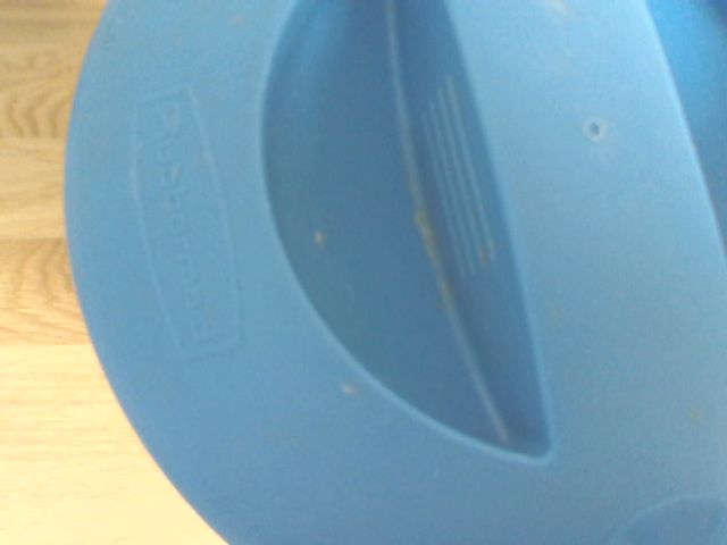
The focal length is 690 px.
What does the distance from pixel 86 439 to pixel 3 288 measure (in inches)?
3.17

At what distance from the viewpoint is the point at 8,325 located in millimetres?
321

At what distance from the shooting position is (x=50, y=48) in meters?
0.351

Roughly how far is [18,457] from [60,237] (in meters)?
0.102

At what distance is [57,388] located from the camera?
319mm

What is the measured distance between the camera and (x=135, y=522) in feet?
1.025

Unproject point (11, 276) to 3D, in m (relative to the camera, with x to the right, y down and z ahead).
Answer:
(-0.165, 0.005, 0.326)

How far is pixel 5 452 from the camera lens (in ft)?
1.015

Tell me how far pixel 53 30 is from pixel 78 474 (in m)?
0.220

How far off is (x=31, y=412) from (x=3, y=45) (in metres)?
0.182

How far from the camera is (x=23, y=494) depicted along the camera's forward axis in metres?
0.307

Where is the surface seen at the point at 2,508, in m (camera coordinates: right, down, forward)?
(-0.159, 0.106, 0.304)

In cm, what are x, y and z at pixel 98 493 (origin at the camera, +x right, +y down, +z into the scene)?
(-12.0, 10.2, 31.2)

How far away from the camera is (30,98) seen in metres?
0.345

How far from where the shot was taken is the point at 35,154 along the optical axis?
0.339 m

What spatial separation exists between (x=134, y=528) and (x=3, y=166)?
0.598ft

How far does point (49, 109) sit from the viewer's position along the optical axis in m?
0.345

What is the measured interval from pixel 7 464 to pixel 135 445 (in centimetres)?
5.5
